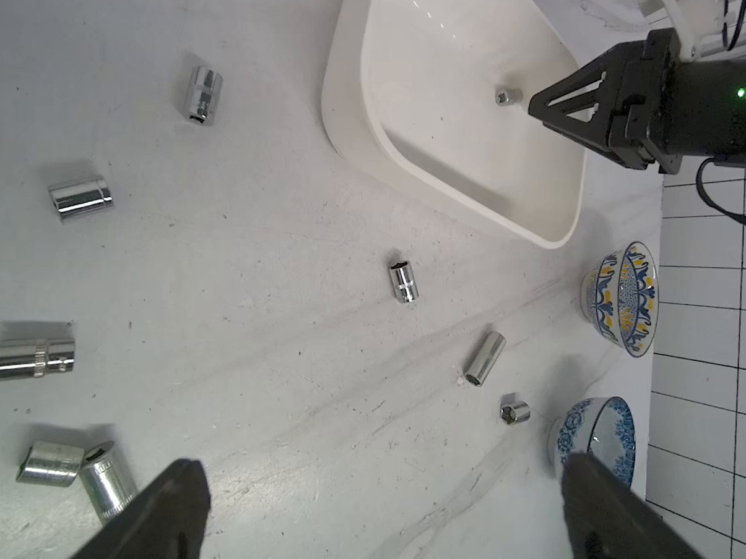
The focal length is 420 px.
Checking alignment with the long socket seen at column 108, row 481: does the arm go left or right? left
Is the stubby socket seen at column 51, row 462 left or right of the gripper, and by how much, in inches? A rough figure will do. 5 in left
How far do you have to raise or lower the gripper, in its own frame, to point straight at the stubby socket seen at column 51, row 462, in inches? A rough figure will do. 3 in down
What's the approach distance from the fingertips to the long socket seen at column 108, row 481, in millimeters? 60 mm
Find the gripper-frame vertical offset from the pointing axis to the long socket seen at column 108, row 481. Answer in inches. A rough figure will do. 4 in down
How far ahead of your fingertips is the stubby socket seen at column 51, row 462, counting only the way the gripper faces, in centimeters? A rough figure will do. 6 cm
